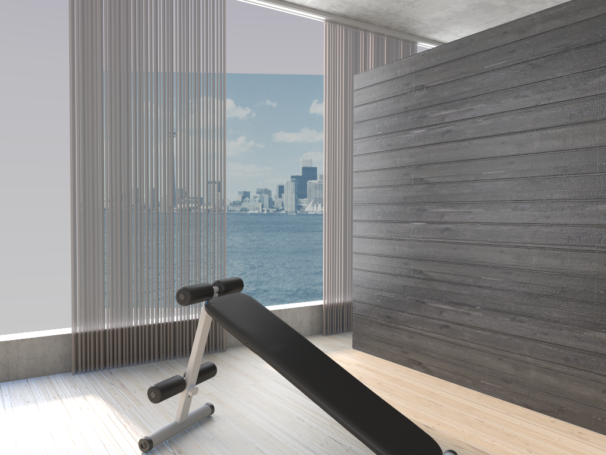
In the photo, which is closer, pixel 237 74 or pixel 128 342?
pixel 128 342

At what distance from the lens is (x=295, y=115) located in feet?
109

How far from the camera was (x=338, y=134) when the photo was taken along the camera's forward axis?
462 centimetres

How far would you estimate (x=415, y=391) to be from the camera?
3144 millimetres

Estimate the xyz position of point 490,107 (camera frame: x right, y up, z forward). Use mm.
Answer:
(1090, 697, 3053)

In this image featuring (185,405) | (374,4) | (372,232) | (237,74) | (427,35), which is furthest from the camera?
(237,74)

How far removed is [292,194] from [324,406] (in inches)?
1236

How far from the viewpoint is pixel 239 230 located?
3314cm

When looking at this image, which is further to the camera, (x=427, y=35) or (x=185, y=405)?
(x=427, y=35)

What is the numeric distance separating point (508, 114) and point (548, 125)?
26 centimetres

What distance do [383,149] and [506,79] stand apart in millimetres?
1056

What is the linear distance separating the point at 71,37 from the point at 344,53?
2.26 metres

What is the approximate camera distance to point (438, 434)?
8.33 feet

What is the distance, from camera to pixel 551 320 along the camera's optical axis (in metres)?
2.76

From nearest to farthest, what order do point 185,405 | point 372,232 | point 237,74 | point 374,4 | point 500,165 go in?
point 185,405 → point 500,165 → point 372,232 → point 374,4 → point 237,74

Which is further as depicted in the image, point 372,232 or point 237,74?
point 237,74

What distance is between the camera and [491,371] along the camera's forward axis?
3.07m

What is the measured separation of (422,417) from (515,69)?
6.43 feet

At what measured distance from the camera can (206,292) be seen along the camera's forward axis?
2.34m

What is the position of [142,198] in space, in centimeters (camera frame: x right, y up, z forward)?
(-112, 20, 367)

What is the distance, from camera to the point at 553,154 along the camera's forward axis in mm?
2733

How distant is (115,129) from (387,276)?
2.16 meters

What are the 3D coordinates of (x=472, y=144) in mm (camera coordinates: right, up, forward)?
(1021, 497, 3161)
